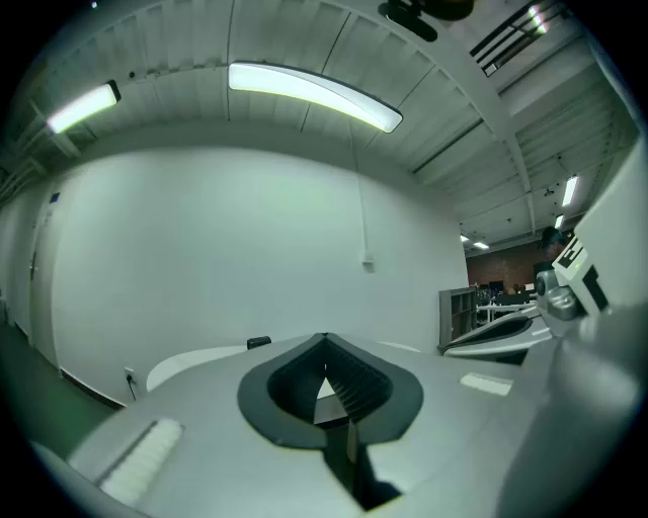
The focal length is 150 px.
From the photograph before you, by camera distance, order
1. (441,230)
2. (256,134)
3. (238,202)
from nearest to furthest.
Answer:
1. (238,202)
2. (256,134)
3. (441,230)

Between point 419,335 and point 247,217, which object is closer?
point 247,217

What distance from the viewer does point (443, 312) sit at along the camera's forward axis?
1296 millimetres

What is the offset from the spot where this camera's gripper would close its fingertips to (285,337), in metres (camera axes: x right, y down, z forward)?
(-0.243, 0.425, 0.731)

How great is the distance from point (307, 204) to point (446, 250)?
1.793m

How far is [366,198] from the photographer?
131.6 centimetres

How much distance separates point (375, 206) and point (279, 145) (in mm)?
1026

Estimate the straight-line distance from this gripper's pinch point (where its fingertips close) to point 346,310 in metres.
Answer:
0.965

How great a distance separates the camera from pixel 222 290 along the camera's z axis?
30.60 inches

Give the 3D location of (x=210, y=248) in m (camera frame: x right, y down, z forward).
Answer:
(-0.692, -0.058, 0.800)

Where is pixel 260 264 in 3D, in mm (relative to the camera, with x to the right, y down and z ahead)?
(-386, 41, 889)

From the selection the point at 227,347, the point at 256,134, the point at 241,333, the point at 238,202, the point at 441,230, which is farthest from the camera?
the point at 441,230

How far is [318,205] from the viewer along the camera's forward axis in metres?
1.119

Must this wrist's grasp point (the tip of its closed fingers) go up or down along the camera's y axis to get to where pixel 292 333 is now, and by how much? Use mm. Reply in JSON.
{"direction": "down", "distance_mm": 406}

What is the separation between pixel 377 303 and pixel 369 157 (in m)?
1.545

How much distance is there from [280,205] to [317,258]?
17.76 inches

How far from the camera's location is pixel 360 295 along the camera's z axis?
107.4 centimetres

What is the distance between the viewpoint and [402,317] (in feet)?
3.825

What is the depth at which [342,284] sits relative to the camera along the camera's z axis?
3.424ft

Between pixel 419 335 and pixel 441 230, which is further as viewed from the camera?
pixel 441 230

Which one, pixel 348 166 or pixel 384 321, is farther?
pixel 348 166

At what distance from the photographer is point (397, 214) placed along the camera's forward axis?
55.99 inches

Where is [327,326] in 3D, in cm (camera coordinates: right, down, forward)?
(2.2, 44.6, 94.3)

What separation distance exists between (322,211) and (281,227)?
33.1 centimetres

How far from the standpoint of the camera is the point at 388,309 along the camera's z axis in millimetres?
1132

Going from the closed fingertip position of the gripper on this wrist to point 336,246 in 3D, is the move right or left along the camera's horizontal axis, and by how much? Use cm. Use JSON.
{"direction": "right", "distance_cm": 8.2}

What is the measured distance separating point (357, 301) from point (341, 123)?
168.5 centimetres
